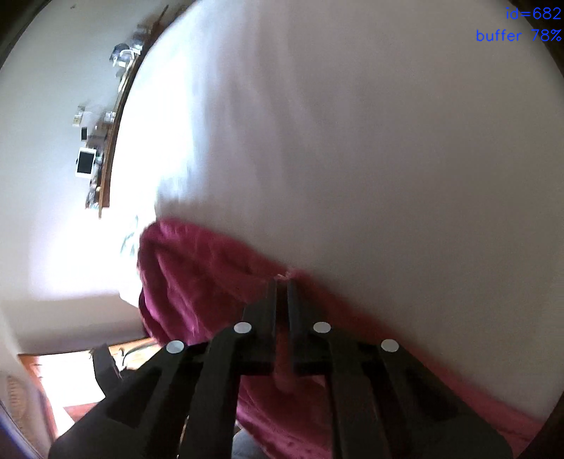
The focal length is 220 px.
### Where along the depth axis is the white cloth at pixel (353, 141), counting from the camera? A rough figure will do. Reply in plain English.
I'd estimate 4 in.

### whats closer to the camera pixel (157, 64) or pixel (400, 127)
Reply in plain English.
Pixel (400, 127) is closer.

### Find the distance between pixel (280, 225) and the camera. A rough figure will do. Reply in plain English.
Close to 6 in.

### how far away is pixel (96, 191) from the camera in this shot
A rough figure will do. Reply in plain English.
About 57 in.

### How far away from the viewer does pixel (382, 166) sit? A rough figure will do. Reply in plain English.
I'd estimate 4 in.

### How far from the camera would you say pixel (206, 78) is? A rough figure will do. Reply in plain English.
Pixel (206, 78) sits about 7 in away.

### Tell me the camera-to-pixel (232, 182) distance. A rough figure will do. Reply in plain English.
7 in, roughly.

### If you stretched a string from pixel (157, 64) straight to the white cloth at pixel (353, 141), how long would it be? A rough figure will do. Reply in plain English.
~18 in

